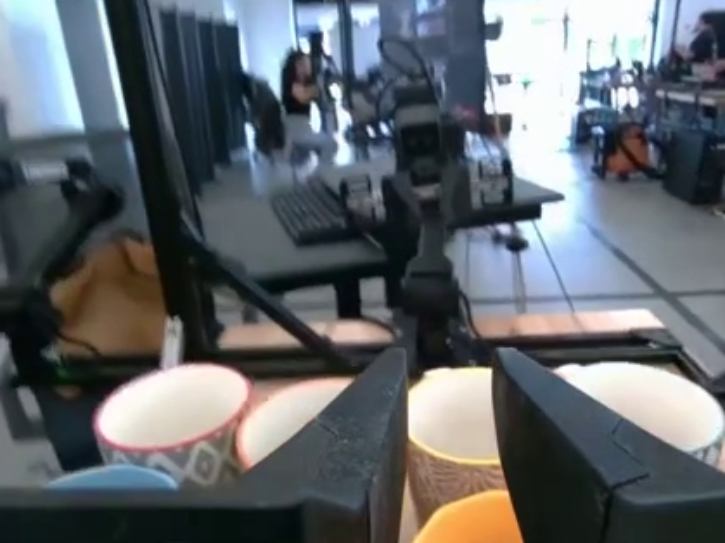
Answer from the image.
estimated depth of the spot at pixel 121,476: 28.6 centimetres
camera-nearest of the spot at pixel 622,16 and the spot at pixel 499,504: the spot at pixel 499,504
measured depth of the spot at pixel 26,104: 485.3 centimetres
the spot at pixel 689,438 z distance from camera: 25.8 centimetres
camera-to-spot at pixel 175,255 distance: 78.4 centimetres
